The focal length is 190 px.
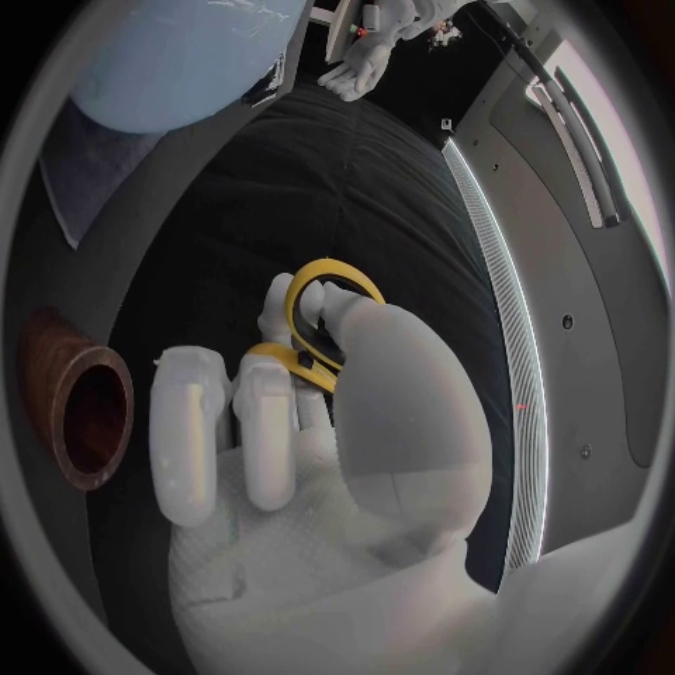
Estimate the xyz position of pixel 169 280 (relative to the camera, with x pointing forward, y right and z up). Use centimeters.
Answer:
(44.4, -49.7, 13.9)

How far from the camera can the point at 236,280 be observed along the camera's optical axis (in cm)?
52.1

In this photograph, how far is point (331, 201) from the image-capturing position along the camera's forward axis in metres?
0.747

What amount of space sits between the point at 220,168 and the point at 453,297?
1.250m

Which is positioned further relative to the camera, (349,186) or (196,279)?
(349,186)

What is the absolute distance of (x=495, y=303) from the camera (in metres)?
1.104

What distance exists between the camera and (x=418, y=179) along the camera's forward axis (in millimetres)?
1197

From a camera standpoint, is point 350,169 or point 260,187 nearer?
point 260,187

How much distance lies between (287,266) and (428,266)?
71.6 centimetres

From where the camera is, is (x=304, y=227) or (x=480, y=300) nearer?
(x=304, y=227)

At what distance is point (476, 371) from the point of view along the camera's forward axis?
0.819 m

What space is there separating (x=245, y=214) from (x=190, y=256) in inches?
8.96

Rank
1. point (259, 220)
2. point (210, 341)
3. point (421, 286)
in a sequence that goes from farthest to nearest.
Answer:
point (421, 286)
point (259, 220)
point (210, 341)

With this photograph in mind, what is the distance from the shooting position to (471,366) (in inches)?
32.15

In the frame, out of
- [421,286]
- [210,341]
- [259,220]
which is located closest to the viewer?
[210,341]

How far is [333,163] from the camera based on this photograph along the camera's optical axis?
2.782ft

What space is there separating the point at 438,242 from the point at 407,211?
24.7cm

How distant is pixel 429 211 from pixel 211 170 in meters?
1.279

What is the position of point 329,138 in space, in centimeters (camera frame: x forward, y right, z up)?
(92.9, -1.5, 98.4)

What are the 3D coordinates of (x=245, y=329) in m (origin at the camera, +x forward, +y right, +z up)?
(0.495, -0.241, 0.016)

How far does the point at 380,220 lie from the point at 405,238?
155 mm

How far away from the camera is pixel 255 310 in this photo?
51.9cm

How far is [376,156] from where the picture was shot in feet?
3.451
